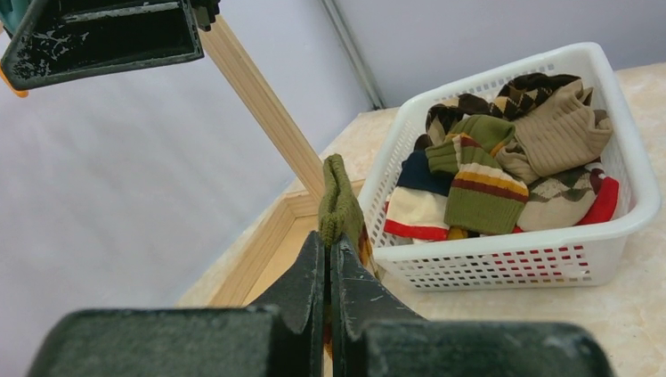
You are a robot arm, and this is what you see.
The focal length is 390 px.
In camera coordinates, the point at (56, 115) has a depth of 57.9 cm.
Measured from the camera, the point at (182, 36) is 17.7 cm away.
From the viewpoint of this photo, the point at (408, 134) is 56.7 cm away.
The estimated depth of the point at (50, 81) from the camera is 16.6 cm.
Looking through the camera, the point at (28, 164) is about 55.9 cm away.
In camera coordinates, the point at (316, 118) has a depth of 91.2 cm.
